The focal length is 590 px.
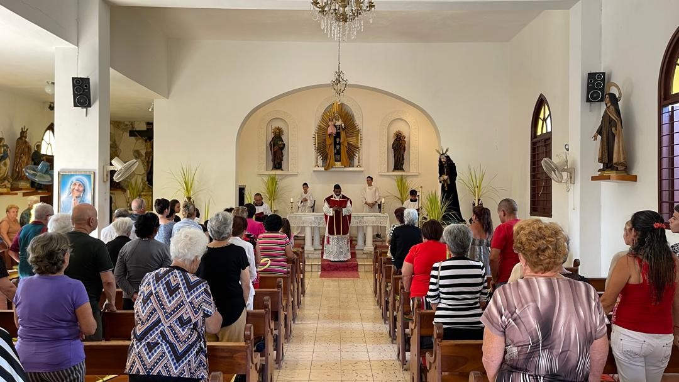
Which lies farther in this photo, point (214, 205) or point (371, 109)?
point (371, 109)

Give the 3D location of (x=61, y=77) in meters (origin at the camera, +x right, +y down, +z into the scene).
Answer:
(-3.80, -1.55, 8.04)

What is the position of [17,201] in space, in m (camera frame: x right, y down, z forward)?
(-6.72, 0.22, 12.30)

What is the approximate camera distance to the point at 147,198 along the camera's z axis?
54.4 ft

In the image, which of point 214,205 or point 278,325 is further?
point 214,205

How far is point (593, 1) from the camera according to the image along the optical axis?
830 centimetres

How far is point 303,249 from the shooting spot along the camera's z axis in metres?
10.1

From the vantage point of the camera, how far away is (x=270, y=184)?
16.0 m

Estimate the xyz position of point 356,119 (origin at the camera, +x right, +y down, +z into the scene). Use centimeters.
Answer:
(48, -196, 1627)

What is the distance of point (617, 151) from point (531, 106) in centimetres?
432

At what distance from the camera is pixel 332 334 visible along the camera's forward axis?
23.6 ft

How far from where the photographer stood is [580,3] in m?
8.30

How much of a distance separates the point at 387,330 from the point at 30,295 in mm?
5051

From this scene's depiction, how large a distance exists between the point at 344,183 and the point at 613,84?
9638 millimetres

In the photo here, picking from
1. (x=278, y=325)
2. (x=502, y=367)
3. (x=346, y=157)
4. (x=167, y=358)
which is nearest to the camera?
(x=502, y=367)

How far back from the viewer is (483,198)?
12.9 metres

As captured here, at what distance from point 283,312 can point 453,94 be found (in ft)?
26.2

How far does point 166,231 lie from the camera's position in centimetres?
668

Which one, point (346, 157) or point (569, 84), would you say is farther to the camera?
point (346, 157)

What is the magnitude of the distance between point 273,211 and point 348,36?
18.8 feet

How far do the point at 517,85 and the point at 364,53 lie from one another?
130 inches

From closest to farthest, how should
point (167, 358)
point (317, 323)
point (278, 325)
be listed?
point (167, 358) < point (278, 325) < point (317, 323)

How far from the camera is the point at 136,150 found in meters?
16.6
